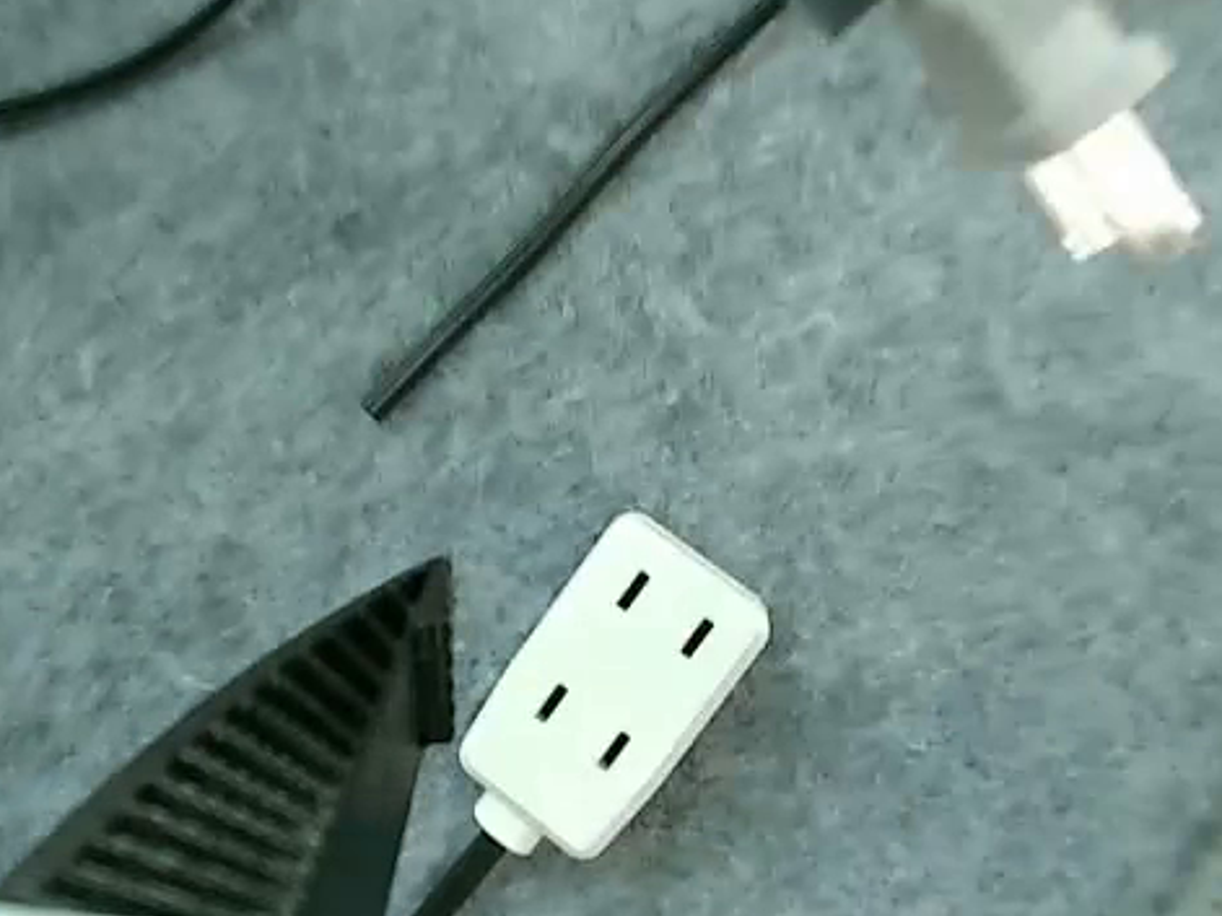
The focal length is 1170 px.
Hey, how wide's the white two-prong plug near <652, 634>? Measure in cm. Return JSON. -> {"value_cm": 2.8}
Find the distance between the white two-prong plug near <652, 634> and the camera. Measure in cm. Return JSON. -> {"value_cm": 17.5}
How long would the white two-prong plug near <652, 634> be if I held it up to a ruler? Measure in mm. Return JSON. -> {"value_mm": 55}
